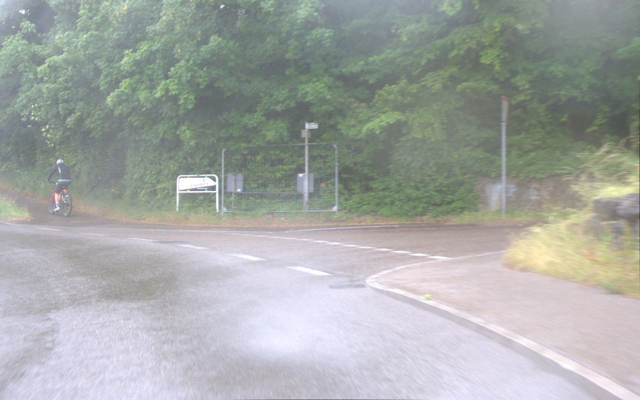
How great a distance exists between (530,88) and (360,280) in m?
15.6

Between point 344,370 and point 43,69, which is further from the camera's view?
point 43,69

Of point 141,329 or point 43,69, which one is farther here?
point 43,69

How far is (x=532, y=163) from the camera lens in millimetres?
29084

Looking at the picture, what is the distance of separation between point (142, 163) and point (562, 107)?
42.0 feet

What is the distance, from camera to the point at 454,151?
95.8ft

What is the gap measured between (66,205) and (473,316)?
2577cm

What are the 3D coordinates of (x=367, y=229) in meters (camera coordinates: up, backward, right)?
(-0.81, -27.58, 1.20)

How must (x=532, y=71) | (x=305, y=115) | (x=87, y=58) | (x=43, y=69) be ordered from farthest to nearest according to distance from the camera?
1. (x=43, y=69)
2. (x=87, y=58)
3. (x=305, y=115)
4. (x=532, y=71)

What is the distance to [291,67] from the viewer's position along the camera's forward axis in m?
31.8

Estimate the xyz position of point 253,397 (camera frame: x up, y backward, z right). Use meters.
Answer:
(-1.39, -7.92, -0.44)

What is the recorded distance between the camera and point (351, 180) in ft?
102

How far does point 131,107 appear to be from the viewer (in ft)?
110

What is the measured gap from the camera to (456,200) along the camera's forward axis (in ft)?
96.3

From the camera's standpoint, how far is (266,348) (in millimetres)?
10062

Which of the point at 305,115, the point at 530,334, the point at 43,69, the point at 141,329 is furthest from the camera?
the point at 43,69

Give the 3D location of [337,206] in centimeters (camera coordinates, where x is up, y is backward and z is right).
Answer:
(-27, -3043, 52)

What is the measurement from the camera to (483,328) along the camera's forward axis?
11.0 m

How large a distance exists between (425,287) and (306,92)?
1628cm

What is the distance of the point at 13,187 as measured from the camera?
42821mm

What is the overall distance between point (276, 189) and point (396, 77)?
15.0 ft

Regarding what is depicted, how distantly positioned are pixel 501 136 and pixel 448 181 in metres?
1.76

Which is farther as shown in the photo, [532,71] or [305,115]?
[305,115]
